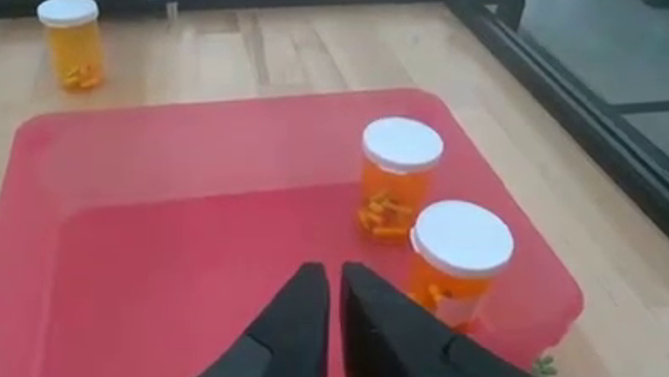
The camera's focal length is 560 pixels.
The scene depth at the spot at (621, 74) is 2.713 m.
From the viewpoint of this photo, the spot at (532, 331) is 0.235 m away.
Of the spot at (153, 283) and the spot at (231, 158), the one nearer the lens is the spot at (153, 283).
Out of the spot at (293, 122) and the spot at (467, 230), closest to the camera is the spot at (467, 230).
